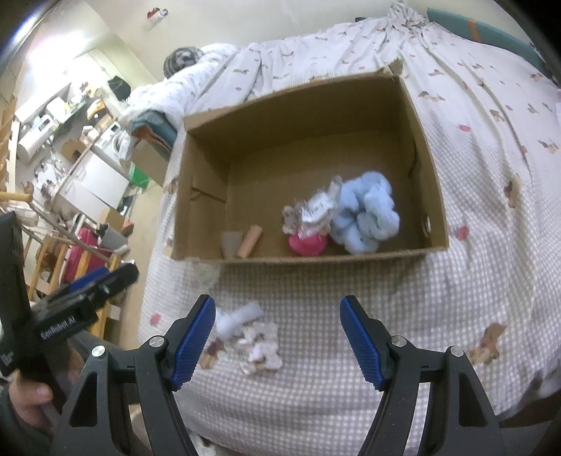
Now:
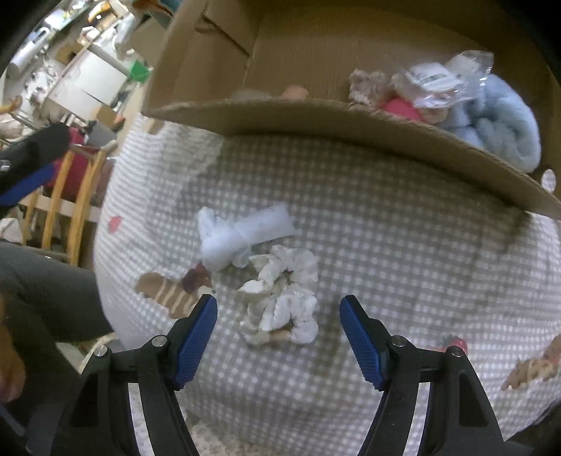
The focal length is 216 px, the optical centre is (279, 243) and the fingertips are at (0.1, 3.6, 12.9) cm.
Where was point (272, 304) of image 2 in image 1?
[252, 348]
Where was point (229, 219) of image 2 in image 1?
[230, 312]
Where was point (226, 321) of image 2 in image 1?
[234, 366]
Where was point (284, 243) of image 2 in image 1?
[259, 320]
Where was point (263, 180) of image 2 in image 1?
[244, 288]
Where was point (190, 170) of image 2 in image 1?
[204, 286]
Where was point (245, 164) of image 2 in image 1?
[233, 281]
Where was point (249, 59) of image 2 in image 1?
[226, 204]
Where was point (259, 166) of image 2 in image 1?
[241, 281]
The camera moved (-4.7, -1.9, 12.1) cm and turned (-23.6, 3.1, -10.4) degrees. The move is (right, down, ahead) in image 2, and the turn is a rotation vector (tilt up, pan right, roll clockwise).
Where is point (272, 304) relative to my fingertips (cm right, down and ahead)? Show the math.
Same point in image 1: (252, 348)
Lens distortion: too large to triangulate
Estimated depth ≈ 10.9 cm
Right of the camera = (x − centre x) × depth ÷ focal length = (272 − 279) × 10.9 ÷ 216 = -0.4 cm
Down from the camera = (y − centre y) × depth ÷ focal length = (304 − 243) × 10.9 ÷ 216 = 3.1 cm
From the fingertips = (right, down, depth) − fingertips = (-0.4, 3.1, 10.9) − (0.1, 3.6, 12.9) = (-0.5, -0.5, -2.0) cm
If I closed now, would that point be between the fingertips? yes
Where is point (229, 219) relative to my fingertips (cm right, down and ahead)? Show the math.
Same point in image 1: (230, 312)
Lens distortion: too large to triangulate
Estimated depth ≈ 15.1 cm
Right of the camera = (x − centre x) × depth ÷ focal length = (229 − 279) × 15.1 ÷ 216 = -3.5 cm
Down from the camera = (y − centre y) × depth ÷ focal length = (219 − 243) × 15.1 ÷ 216 = -1.7 cm
From the fingertips = (right, down, depth) − fingertips = (-3.5, -1.7, 15.1) − (0.1, 3.6, 12.9) = (-3.6, -5.3, 2.2) cm
If I closed now, would that point be between the fingertips? no
